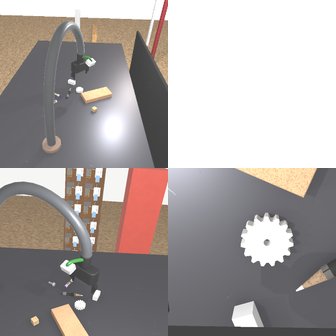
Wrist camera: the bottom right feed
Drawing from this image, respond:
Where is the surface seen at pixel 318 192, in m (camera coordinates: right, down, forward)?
(0.063, -0.056, 0.239)

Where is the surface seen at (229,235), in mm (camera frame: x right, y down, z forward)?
(-22, -16, 261)

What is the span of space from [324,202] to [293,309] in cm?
12.5

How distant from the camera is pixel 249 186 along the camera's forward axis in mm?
241

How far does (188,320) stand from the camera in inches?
11.94

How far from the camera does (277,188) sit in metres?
0.240

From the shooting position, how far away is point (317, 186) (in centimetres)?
23.7

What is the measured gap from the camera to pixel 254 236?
0.798 feet

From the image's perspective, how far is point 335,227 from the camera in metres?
0.251

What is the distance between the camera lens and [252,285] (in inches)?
11.07

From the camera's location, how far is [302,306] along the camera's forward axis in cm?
28.8

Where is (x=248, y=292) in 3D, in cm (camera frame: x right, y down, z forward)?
(-0.4, 4.5, 28.5)

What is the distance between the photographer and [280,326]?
300mm
